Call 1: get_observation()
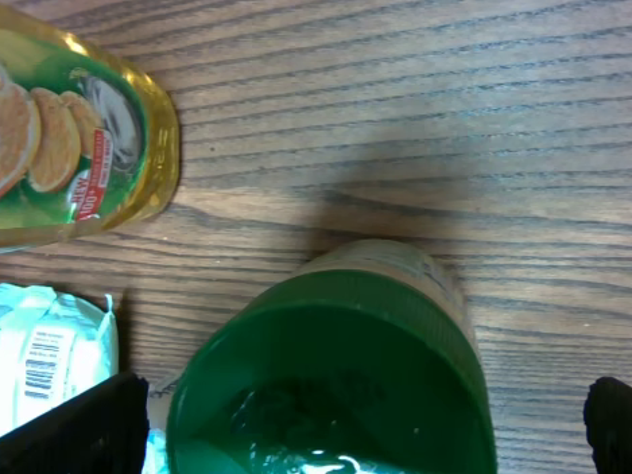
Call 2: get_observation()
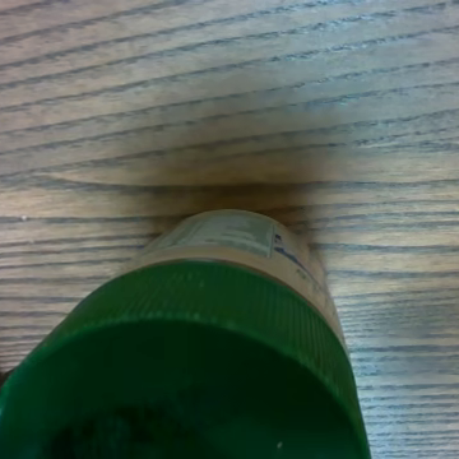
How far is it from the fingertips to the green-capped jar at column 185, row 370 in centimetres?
roughly 3.8 centimetres
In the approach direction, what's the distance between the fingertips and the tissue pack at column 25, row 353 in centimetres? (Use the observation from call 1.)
roughly 5.3 centimetres
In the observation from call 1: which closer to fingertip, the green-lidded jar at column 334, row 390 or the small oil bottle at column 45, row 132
the green-lidded jar
